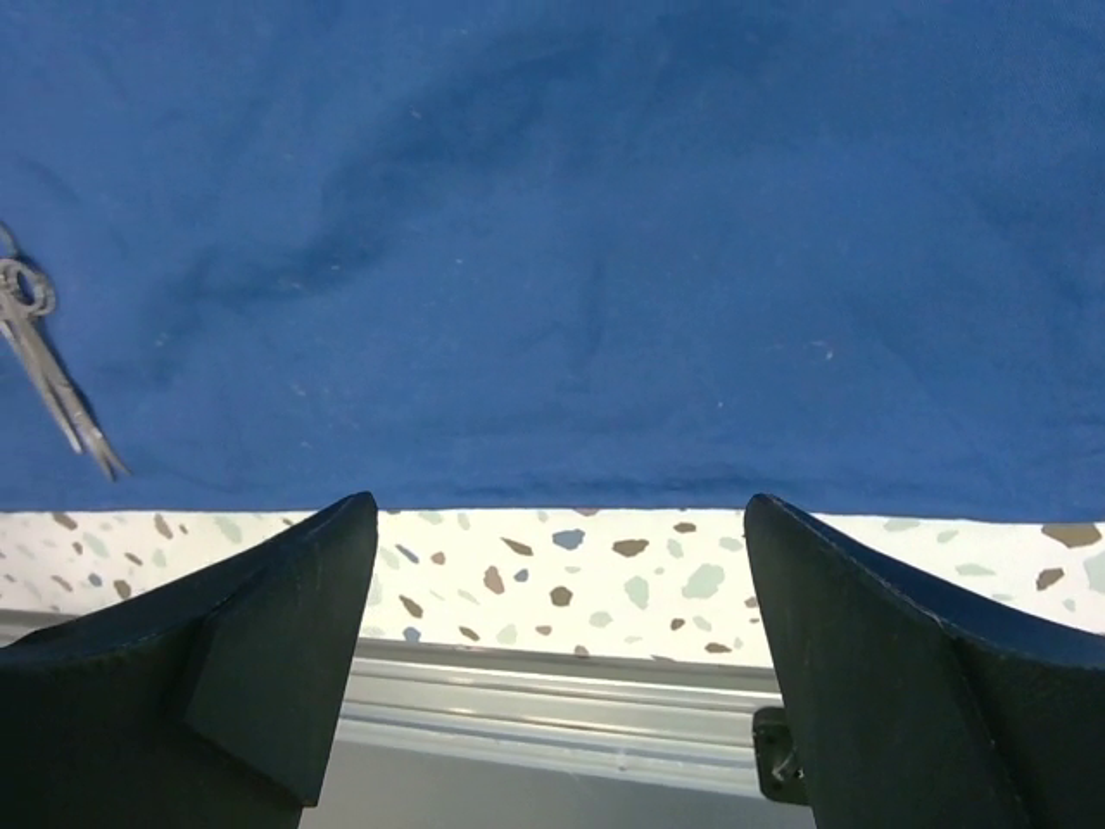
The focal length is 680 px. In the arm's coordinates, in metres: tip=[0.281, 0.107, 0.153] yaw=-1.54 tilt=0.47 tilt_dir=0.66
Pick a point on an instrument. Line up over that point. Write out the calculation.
Instrument: at (28, 297)
Going straight down, the gripper lands at: (663, 313)
Error right in the image ≈ -0.343 m
Error up in the image ≈ -0.026 m (measured in the arm's xy plane; from this camera angle, the point appears above the landing spot)
Image right, in the arm's axes = (cos(yaw), sin(yaw)) = (cos(-1.54), sin(-1.54)) = (0.031, -1.000)
Image up, in the arm's axes = (-sin(yaw), cos(yaw)) = (1.000, 0.031)
Move = error right × image right + error up × image up = -0.343 × (0.031, -1.000) + (-0.026) × (1.000, 0.031) = (-0.037, 0.342) m
Target = tip + move = (0.281, 0.107) + (-0.037, 0.342) = (0.244, 0.449) m
Distance to move = √((-0.037)² + 0.342²) = 0.344 m
Lined up to begin with (within 0.02 m)? 0.344 ≥ 0.02, so no
